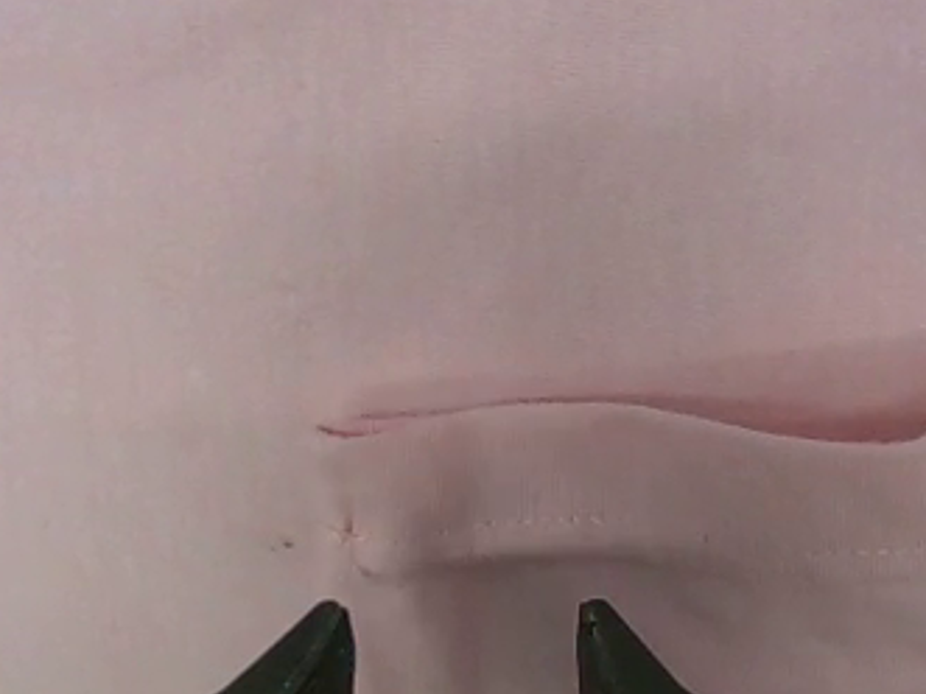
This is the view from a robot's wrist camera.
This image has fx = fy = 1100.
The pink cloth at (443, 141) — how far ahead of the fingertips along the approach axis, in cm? 5.9 cm forward.
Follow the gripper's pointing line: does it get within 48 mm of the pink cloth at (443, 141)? yes
